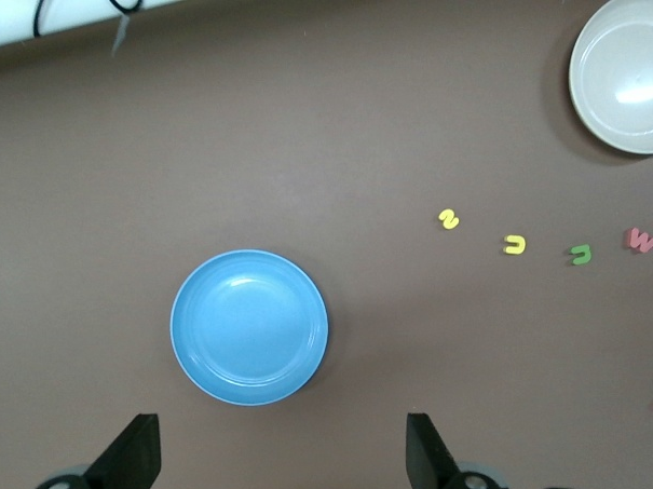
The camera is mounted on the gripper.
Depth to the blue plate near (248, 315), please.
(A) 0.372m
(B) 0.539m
B

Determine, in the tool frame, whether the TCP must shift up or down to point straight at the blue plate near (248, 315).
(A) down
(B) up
A

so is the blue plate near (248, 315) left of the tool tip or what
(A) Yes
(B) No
A

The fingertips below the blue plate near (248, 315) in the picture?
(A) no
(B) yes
B

